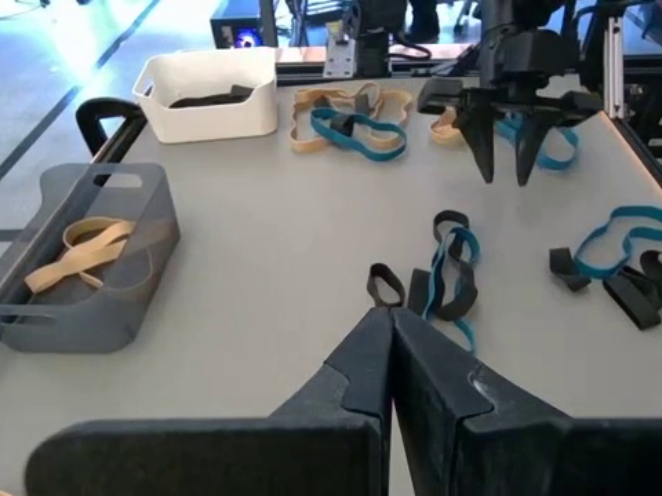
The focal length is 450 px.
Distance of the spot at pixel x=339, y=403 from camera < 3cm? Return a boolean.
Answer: false
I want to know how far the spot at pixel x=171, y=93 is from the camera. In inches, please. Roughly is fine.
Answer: Looks like 29in.
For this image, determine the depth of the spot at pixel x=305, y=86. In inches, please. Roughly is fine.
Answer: 30in or so.
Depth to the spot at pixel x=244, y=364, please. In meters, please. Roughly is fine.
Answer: The depth is 0.39m.
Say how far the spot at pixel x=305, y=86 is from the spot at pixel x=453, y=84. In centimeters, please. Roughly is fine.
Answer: roughly 40cm
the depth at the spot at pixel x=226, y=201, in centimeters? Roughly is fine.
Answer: 56cm, roughly.
